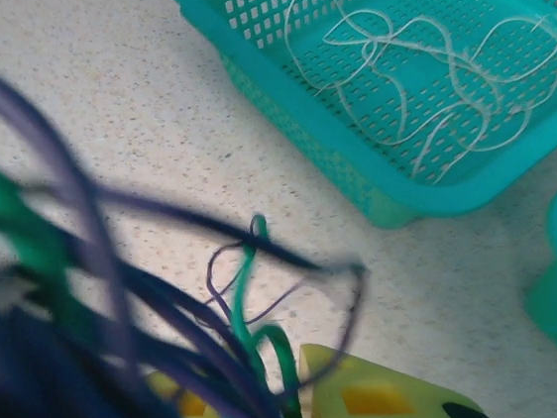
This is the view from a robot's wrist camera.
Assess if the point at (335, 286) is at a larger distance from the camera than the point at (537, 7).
no

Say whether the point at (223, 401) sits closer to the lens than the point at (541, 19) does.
yes

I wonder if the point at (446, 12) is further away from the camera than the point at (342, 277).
yes

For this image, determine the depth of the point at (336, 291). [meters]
0.255 m

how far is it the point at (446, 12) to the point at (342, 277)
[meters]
0.294 m

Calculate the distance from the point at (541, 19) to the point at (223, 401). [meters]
0.446 m

